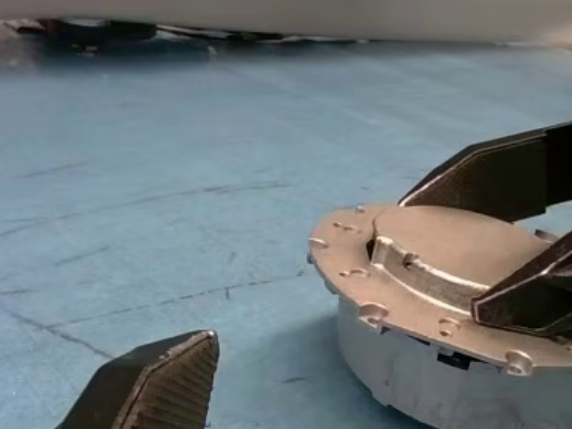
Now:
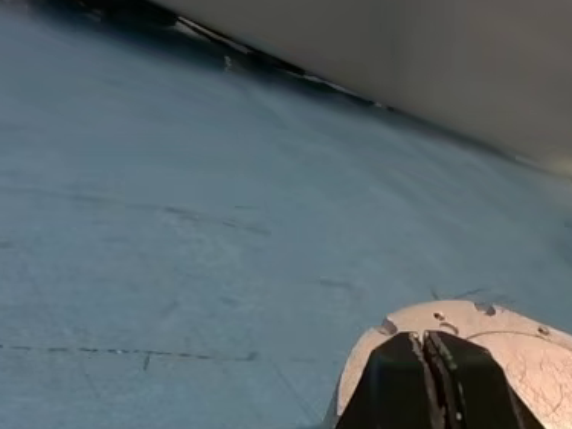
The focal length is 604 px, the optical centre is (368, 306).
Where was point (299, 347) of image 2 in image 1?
hidden
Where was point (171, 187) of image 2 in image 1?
[202, 172]
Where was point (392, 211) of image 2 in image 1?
[391, 134]
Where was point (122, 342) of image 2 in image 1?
[207, 287]
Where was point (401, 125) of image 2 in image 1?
[385, 53]
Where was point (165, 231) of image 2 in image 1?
[209, 206]
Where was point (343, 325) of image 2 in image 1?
hidden
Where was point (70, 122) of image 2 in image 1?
[109, 148]
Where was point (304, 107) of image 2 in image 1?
[290, 68]
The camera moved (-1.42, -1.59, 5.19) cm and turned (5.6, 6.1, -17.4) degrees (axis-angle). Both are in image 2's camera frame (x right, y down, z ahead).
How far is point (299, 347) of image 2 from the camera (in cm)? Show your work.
In image 1: hidden, so can't triangulate
Estimated depth: about 19.0 cm
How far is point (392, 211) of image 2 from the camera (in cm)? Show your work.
In image 1: (391, 134)
Lens distortion: small
With the camera's turn undone = (391, 134) rotated by (-5.6, -6.1, 17.4) degrees = (368, 201)
Parallax in x = 368 - 392 = -24 px
Pixels from centre = 368 - 368 = 0 px
Depth = (focal length * move right - pixels from centre * move ahead) / parallax = (604 * (-1.42) - 0 * 5.19) / (-24) = (-857.68 - 0) / (-24) = -857.68 / (-24) = 35.7 cm
